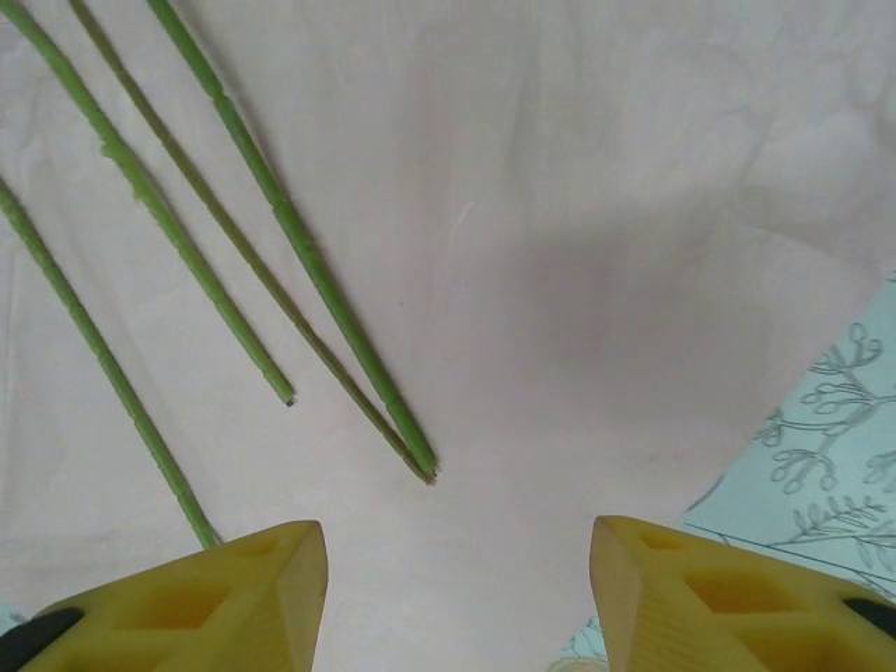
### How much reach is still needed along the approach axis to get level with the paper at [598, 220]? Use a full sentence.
For the fingertips to be even with the paper at [598, 220], the arm must advance 3.3 inches.

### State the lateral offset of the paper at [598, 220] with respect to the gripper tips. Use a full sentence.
The TCP must translate sideways to align with the paper at [598, 220], by 1.6 inches right.

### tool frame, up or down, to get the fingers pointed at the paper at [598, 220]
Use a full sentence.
For pointing at the paper at [598, 220], the required vertical shift in the gripper's frame is up.

